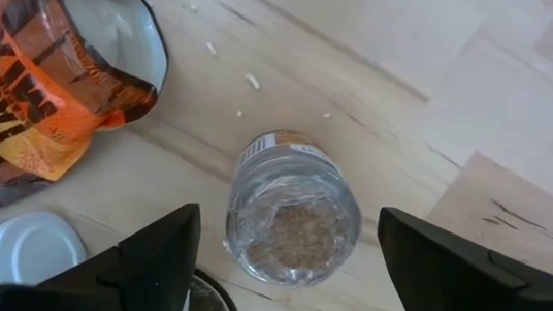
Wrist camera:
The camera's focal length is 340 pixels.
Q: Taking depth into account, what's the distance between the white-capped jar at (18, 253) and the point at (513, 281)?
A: Roughly 14.9 centimetres.
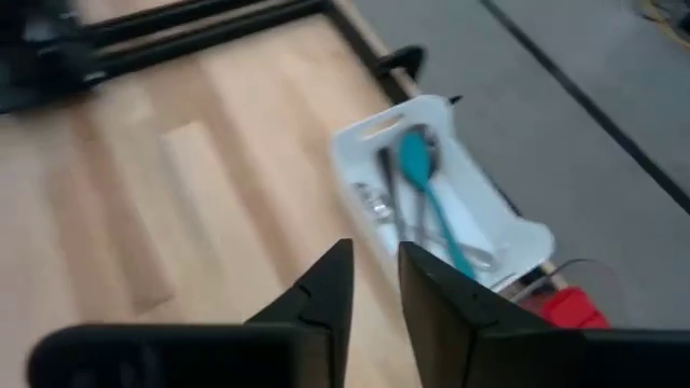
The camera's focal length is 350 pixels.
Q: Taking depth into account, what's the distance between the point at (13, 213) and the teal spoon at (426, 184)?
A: Roughly 43.4 centimetres.
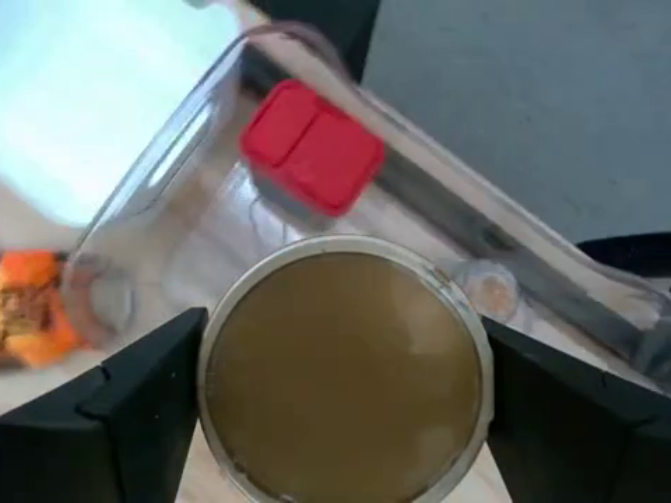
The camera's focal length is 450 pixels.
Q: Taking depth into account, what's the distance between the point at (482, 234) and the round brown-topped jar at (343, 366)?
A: Roughly 24.2 centimetres.
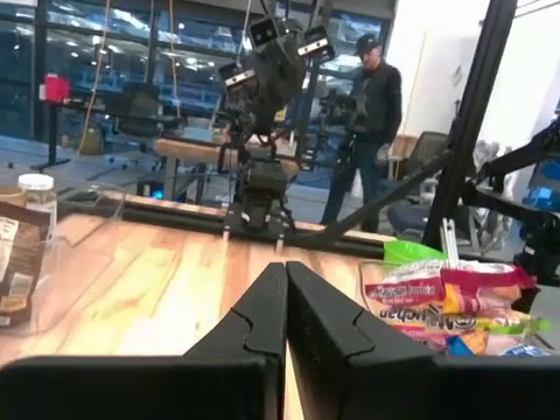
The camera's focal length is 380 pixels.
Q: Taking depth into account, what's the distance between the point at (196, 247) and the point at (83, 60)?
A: Roughly 463.4 centimetres.
